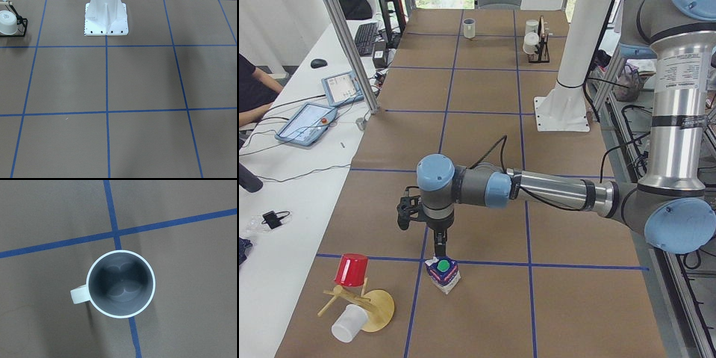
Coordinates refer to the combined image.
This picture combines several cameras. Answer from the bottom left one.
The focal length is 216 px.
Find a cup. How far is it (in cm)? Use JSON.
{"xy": [121, 283], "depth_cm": 35.6}
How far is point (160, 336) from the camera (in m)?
0.36
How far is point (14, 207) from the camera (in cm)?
35.8
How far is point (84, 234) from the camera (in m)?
0.36
